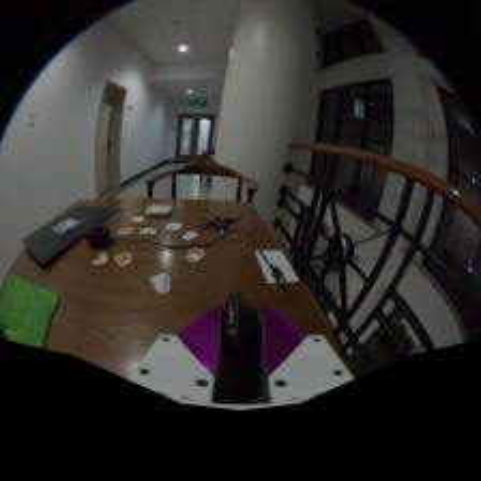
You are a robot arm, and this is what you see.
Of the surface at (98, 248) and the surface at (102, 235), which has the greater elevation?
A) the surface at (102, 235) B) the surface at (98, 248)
A
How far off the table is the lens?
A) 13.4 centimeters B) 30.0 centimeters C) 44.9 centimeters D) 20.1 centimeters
D
